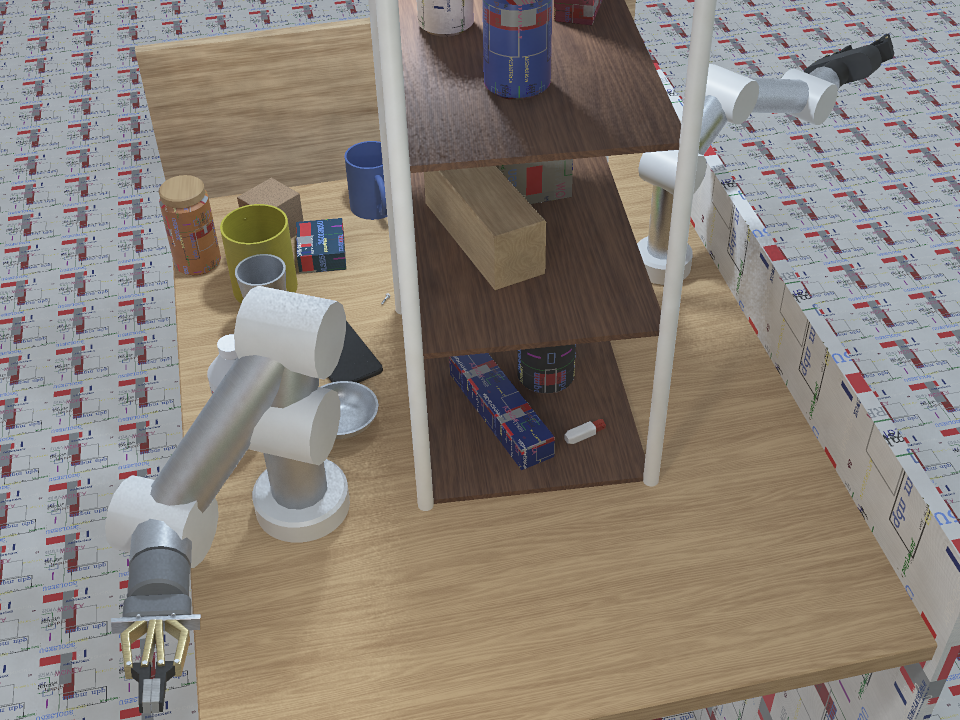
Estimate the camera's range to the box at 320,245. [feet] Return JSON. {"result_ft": 5.8}
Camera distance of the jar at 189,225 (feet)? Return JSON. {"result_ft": 5.6}
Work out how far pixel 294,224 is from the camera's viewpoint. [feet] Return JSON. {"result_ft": 5.9}
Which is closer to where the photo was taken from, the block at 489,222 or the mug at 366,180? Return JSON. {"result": "block"}
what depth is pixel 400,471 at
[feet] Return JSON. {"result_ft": 4.8}
